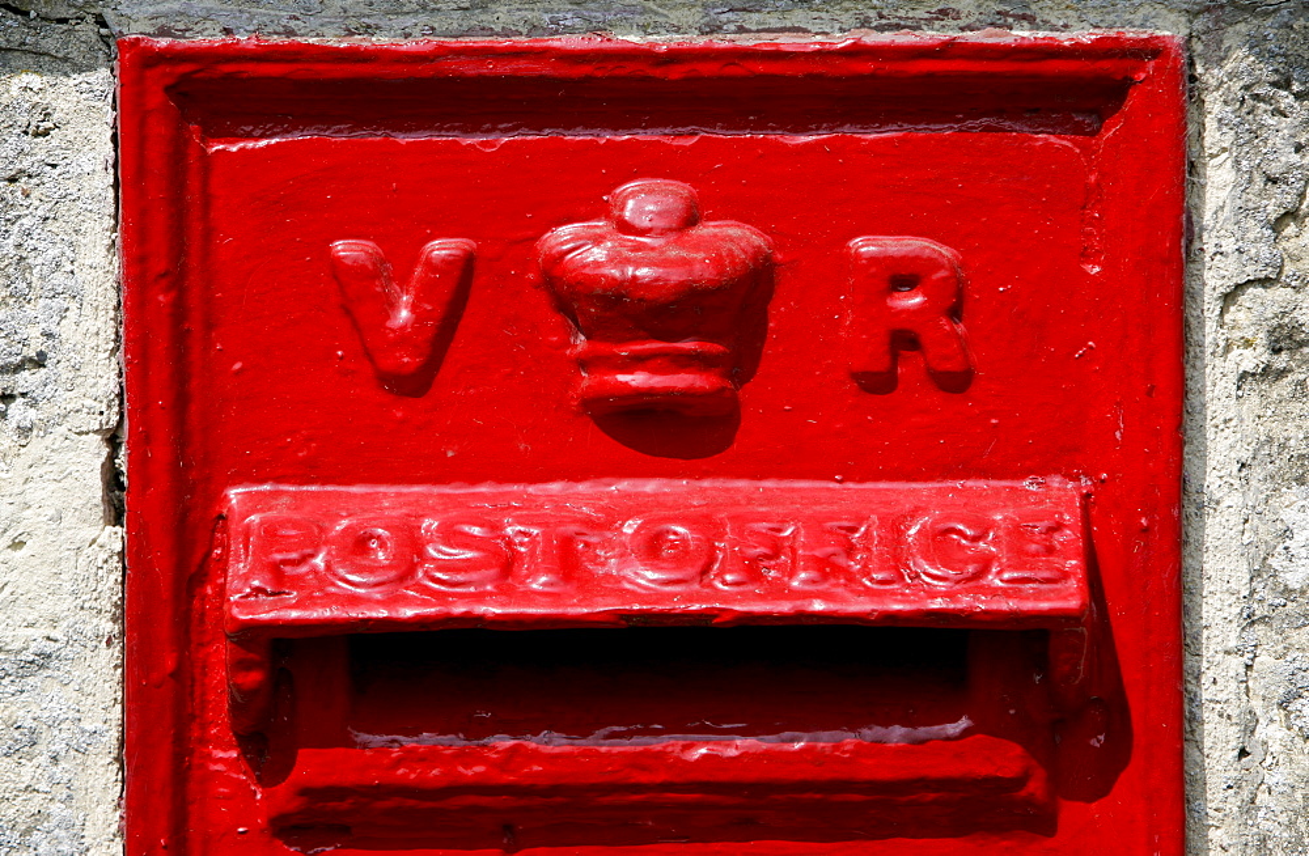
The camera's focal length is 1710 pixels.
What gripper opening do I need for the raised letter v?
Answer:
1.5 in.
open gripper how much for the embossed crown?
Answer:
2.4 in.
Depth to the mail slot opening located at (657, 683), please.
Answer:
17.7 in.
